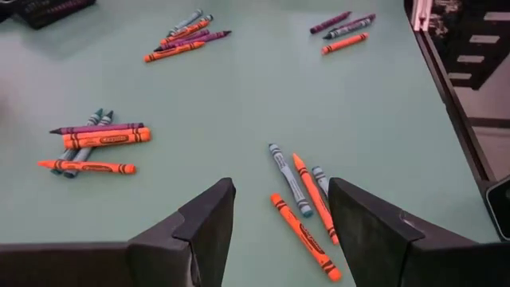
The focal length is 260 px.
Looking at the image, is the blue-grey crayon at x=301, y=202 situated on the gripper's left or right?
right
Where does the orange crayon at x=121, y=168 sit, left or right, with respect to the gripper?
left
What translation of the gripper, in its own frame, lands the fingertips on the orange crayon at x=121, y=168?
left 0.147 m, then down 0.055 m, then forward 0.137 m
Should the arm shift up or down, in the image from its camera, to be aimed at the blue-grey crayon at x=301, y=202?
down
